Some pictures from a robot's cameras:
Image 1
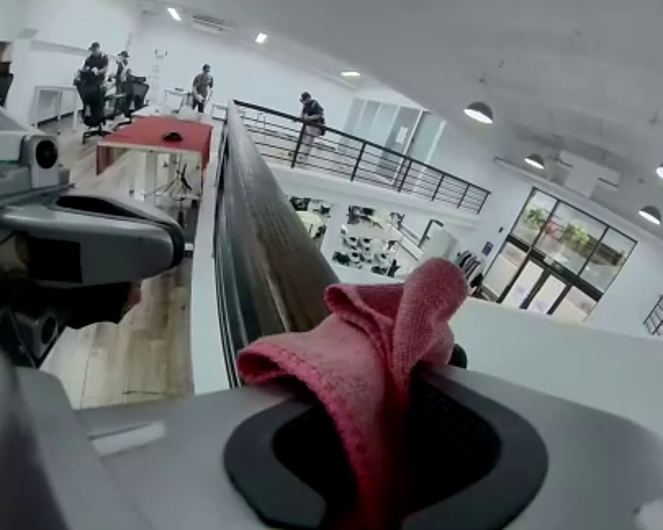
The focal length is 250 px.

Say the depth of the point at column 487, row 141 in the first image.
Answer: 4.85 m
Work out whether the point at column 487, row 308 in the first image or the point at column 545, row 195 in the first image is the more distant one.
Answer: The point at column 545, row 195 in the first image
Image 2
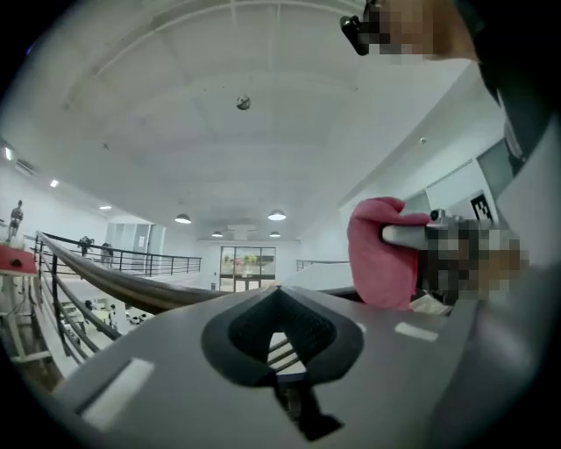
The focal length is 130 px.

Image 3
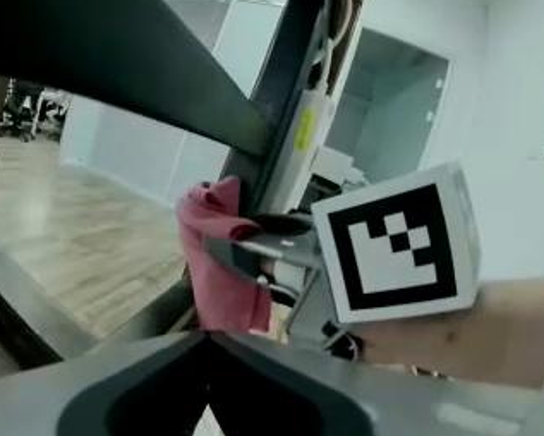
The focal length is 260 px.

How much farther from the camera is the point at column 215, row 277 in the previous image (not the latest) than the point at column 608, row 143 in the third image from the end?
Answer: 4.13 m
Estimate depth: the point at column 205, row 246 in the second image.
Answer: 6.81 m
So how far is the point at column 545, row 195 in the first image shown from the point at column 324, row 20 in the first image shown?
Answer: 6.57 m
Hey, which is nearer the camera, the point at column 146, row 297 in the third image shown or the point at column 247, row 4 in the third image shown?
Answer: The point at column 146, row 297 in the third image shown
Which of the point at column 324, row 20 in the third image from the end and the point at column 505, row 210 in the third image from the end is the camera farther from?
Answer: The point at column 505, row 210 in the third image from the end
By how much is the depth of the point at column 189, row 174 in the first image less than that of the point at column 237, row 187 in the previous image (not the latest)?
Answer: 2.81 m
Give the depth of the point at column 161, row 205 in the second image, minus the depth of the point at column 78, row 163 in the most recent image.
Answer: 1.47 m
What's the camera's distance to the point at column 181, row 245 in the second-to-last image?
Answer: 5.16 m
